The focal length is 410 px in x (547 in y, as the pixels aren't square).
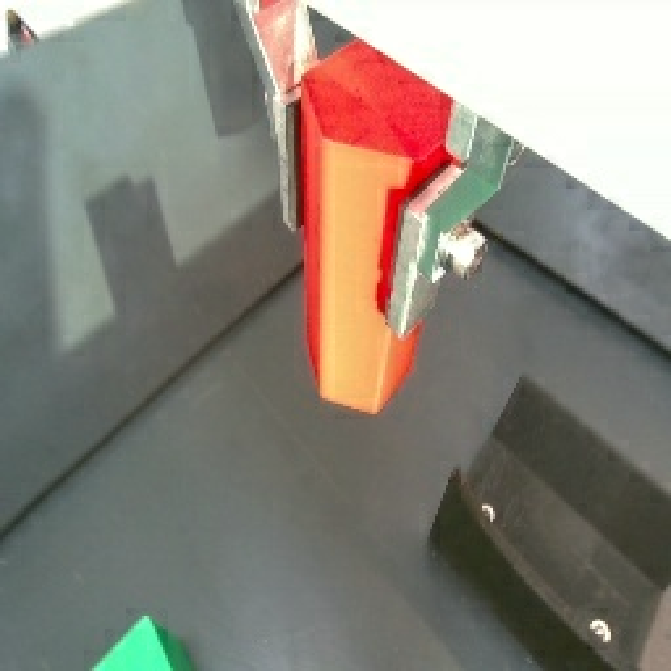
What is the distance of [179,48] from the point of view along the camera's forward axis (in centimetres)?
33.5

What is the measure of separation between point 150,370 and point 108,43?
192 millimetres

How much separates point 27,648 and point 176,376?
0.162m

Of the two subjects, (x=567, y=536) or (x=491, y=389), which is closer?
(x=567, y=536)

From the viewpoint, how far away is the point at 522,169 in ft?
1.279

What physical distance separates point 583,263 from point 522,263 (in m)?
0.051

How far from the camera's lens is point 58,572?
10.82 inches

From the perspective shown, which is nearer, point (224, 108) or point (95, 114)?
point (95, 114)

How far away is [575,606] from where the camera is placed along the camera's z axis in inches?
9.74

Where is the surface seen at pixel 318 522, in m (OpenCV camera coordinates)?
(-0.006, 0.096, 0.285)

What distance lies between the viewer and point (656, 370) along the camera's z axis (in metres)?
0.333

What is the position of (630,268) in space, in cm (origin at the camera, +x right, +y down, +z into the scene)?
(25.7, -4.5, 34.5)

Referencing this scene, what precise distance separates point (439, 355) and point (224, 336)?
18.8 centimetres

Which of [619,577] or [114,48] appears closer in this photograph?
[619,577]

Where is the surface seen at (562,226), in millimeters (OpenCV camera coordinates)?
(215, -77, 373)

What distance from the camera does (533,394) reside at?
0.287 meters

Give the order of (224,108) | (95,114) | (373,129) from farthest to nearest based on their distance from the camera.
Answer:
1. (224,108)
2. (95,114)
3. (373,129)

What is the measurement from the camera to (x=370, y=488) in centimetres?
29.5

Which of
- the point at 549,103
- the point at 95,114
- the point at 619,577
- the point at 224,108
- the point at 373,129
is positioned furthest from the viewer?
the point at 224,108

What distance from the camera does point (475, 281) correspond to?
386 millimetres

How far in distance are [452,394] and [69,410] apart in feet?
0.960

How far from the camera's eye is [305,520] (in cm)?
28.6

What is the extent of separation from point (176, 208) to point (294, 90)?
0.237 meters
